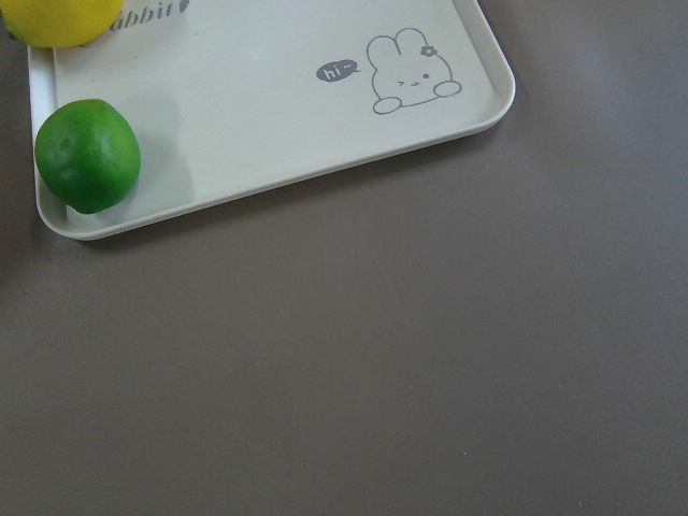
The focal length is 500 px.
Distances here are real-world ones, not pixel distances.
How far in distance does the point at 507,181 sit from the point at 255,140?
16.2cm

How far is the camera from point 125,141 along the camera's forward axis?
29.6 cm

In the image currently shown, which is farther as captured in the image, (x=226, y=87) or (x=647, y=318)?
(x=226, y=87)

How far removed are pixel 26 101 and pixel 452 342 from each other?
33.3cm

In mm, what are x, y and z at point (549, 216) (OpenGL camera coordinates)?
(122, 26, -297)

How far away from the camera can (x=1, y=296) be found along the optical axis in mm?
303

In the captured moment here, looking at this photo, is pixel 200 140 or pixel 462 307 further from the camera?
pixel 200 140

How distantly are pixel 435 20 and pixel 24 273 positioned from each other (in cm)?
31.7

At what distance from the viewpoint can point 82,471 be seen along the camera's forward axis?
26.7cm

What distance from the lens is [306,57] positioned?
13.61 inches

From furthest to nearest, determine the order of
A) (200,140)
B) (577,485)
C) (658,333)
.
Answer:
(200,140) > (658,333) > (577,485)

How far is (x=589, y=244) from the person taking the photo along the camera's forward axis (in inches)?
11.43

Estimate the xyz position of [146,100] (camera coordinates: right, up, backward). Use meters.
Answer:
(-0.135, 0.110, -0.342)

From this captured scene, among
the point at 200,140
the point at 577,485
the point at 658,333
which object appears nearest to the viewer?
the point at 577,485

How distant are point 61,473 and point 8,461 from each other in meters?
0.032

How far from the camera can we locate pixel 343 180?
31.4 cm

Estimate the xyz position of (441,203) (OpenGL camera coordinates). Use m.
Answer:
(0.059, 0.035, -0.305)

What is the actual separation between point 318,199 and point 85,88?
188mm

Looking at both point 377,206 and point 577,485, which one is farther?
point 377,206

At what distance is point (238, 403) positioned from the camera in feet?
0.897

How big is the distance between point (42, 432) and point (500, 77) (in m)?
0.347

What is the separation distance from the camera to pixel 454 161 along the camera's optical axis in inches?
12.34

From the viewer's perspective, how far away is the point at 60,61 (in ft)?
1.174
